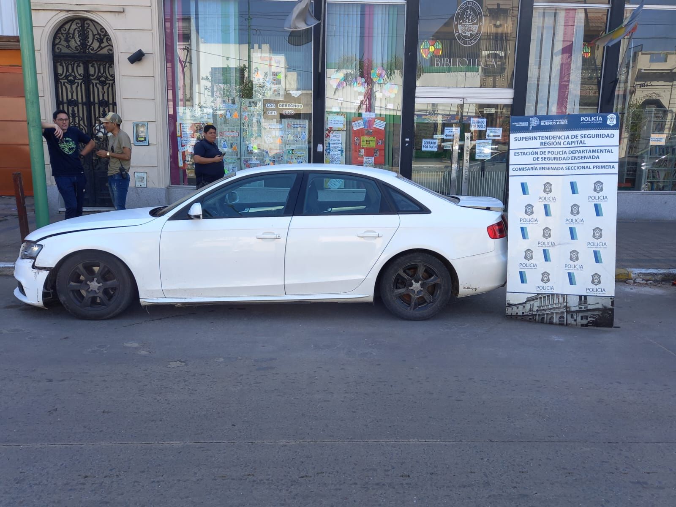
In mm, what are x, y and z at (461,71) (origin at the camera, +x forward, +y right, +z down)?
(12172, 2567, -3800)

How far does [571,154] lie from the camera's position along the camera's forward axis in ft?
19.3

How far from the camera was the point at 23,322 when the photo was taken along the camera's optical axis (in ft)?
19.2

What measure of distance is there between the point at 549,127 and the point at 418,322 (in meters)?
2.38

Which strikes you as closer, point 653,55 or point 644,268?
point 644,268

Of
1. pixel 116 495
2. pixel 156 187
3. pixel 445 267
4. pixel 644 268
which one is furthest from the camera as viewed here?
pixel 156 187

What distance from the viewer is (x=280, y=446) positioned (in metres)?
3.54

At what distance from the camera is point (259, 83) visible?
1211cm

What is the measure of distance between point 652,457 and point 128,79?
11211 mm

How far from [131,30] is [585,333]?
10.1 metres

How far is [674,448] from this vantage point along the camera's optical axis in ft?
11.7

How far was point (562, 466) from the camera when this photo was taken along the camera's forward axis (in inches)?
132

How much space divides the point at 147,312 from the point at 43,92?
25.0 feet

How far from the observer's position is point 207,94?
12.2 metres

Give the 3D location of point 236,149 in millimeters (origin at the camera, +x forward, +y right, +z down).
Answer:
(12359, -2142, -2204)

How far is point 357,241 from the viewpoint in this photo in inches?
226

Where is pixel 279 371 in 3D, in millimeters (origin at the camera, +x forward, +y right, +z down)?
(4684, -473, 947)

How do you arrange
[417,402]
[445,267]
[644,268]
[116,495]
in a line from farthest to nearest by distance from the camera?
1. [644,268]
2. [445,267]
3. [417,402]
4. [116,495]

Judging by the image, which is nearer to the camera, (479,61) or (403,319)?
(403,319)

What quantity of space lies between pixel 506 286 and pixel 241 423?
10.9 ft

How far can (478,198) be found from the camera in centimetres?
678

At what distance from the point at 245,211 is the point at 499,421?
3.19 m
